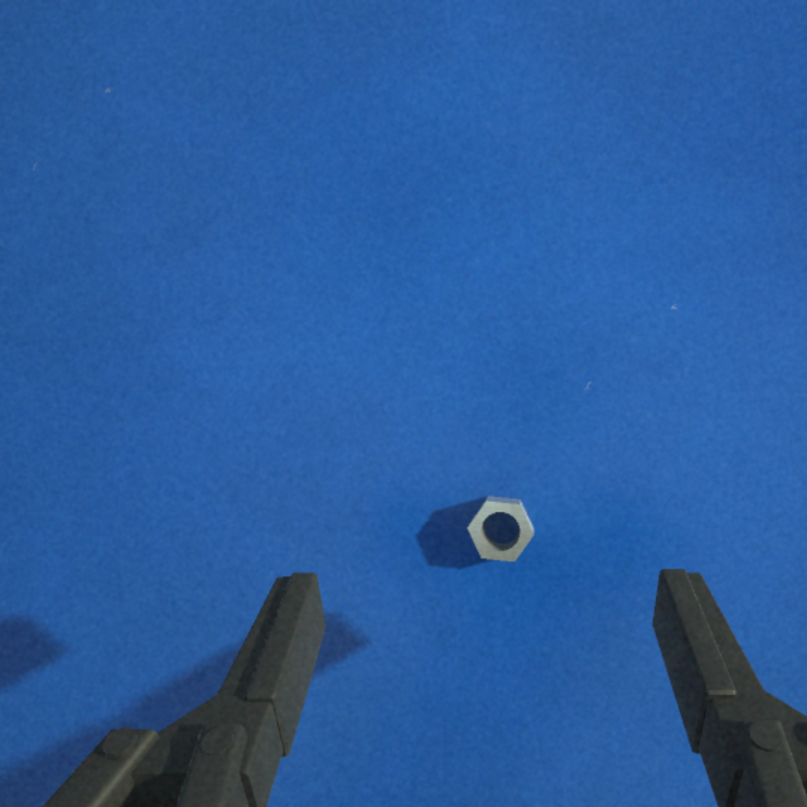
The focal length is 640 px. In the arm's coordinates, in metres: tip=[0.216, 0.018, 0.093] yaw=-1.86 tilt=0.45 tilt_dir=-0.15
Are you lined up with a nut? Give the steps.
Nut: at (494, 547)
Where the gripper would land: (499, 543)
Error right in the image ≈ -0.001 m
Error up in the image ≈ 0.001 m
Image right, in the arm's axes = (cos(yaw), sin(yaw)) = (cos(-1.86), sin(-1.86)) = (-0.285, -0.958)
Image up, in the arm's axes = (-sin(yaw), cos(yaw)) = (0.958, -0.285)
Move = error right * image right + error up * image up = -0.001 * (-0.285, -0.958) + 0.001 * (0.958, -0.285) = (0.001, 0.001) m
Target = tip + move = (0.216, 0.018) + (0.001, 0.001) = (0.217, 0.019) m
Length of the move = sqrt(0.001^2 + 0.001^2) = 0.001 m
Lined up (within 0.02 m)? 0.001 < 0.02, so yes
